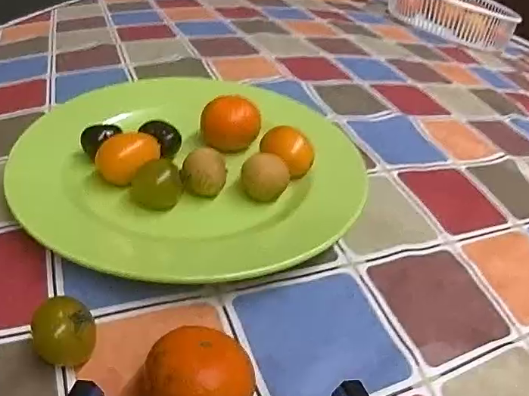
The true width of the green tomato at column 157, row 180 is 1.1 inches.
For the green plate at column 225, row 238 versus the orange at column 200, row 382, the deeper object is the green plate.
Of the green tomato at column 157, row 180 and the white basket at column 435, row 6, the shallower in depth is the green tomato.
